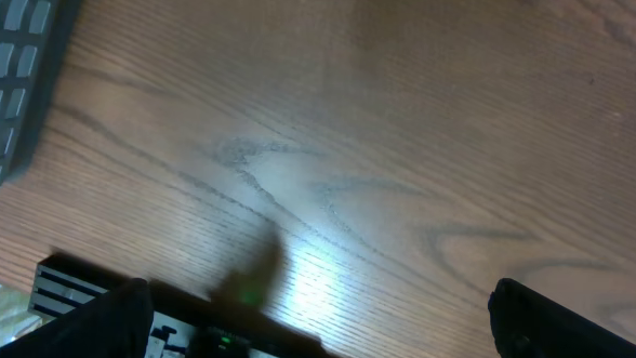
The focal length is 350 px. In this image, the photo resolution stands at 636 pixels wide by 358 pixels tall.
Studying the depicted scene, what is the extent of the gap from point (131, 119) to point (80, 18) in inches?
3.82

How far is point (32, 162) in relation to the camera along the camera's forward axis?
0.34 metres

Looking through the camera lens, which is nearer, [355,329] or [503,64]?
[503,64]

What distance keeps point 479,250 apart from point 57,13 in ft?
1.43

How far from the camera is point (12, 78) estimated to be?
26.6 cm

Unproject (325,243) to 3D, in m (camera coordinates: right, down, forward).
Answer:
(0.007, 0.064, 0.347)

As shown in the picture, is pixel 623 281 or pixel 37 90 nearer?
pixel 37 90

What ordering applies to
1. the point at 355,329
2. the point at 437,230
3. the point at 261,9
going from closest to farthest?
the point at 261,9, the point at 437,230, the point at 355,329

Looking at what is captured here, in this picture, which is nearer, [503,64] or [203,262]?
[503,64]

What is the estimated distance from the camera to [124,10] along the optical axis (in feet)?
1.01

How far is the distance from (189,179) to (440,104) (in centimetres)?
24.4

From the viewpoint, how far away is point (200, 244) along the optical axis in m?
0.35

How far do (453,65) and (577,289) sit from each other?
0.25 meters

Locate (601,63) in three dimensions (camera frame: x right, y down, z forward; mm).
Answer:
(244, -100, 298)

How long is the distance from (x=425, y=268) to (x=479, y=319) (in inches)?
3.18

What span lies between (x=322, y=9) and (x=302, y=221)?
19.3cm

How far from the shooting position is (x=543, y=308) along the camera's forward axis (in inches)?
2.92

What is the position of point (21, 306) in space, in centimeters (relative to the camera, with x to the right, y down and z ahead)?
(-32.5, 13.9, 38.0)

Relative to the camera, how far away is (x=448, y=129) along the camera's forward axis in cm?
31.7

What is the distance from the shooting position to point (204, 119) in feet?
1.07

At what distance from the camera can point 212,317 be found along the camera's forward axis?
37.2cm

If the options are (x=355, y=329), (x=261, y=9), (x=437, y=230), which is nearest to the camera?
(x=261, y=9)

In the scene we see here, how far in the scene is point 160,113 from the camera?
0.33 meters
